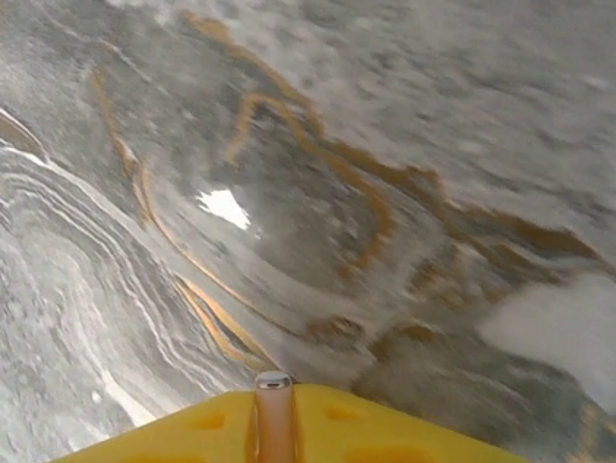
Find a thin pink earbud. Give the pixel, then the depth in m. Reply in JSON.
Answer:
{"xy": [272, 453], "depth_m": 0.089}

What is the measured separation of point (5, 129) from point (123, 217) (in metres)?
0.026

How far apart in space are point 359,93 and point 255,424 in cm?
5.1

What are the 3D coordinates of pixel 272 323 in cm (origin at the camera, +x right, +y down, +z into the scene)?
(-0.6, 1.5, 9.5)

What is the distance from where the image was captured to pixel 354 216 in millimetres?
82

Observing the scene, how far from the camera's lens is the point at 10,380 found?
4.87 inches

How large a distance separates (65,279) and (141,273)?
18 mm

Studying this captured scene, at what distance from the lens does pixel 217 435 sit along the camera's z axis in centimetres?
7.4

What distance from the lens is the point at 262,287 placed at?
0.303ft

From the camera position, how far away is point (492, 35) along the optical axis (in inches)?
2.64

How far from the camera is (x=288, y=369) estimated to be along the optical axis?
9.8 centimetres

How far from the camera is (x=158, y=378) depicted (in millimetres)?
109

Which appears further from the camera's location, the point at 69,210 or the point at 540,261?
the point at 69,210

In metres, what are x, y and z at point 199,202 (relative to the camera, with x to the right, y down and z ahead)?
(-0.017, -0.005, 0.089)

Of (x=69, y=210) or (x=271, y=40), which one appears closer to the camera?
(x=271, y=40)

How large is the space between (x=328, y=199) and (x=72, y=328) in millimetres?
61

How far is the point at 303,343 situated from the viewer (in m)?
0.095
